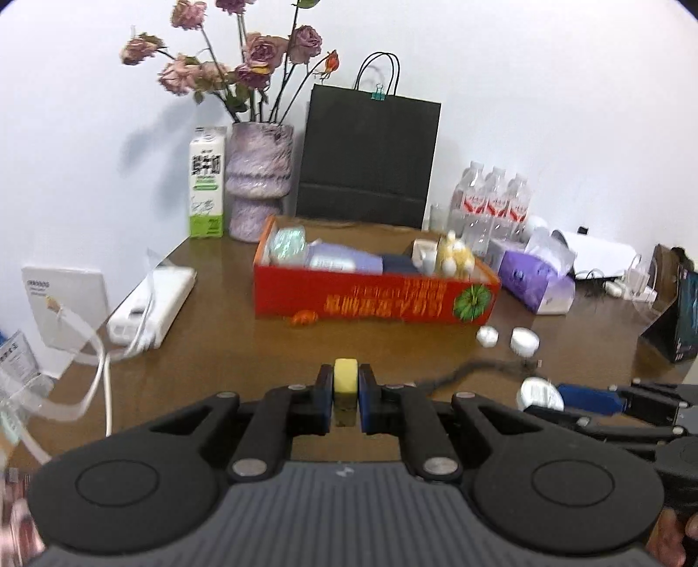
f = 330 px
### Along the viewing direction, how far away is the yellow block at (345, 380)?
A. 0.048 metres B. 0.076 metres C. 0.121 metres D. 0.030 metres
C. 0.121 metres

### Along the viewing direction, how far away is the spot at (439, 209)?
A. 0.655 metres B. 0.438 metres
A. 0.655 metres

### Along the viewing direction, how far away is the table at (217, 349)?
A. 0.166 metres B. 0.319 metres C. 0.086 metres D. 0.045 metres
B. 0.319 metres

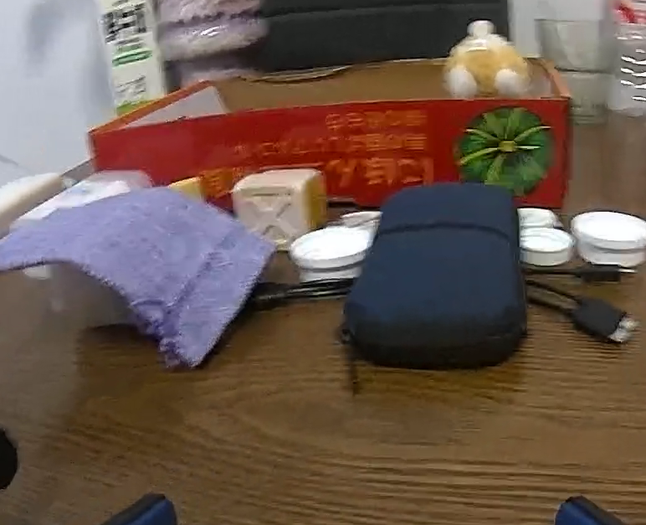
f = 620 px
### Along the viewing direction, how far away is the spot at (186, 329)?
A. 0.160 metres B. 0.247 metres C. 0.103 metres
B. 0.247 metres

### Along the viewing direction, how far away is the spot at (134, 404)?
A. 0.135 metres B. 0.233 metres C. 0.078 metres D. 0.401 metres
B. 0.233 metres

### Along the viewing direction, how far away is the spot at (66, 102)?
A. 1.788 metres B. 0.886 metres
B. 0.886 metres

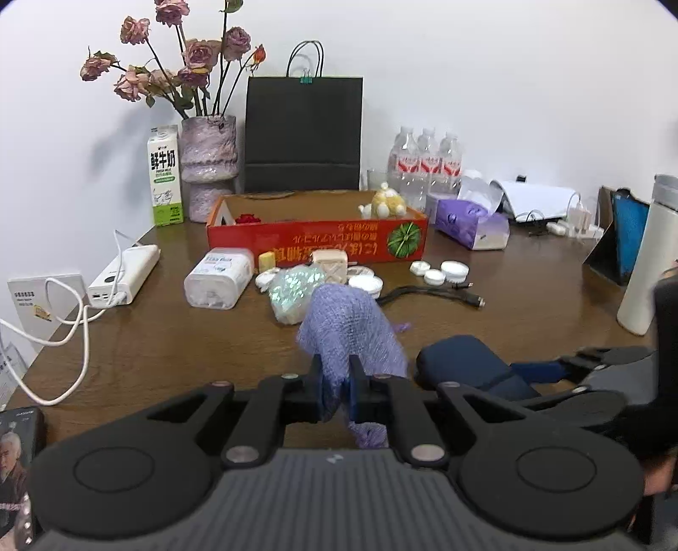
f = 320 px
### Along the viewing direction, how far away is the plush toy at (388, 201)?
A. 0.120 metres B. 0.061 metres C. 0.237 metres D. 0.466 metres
D. 0.466 metres

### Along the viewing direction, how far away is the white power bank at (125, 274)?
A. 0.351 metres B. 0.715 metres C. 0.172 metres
A. 0.351 metres

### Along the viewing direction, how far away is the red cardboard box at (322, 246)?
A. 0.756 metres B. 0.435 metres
B. 0.435 metres

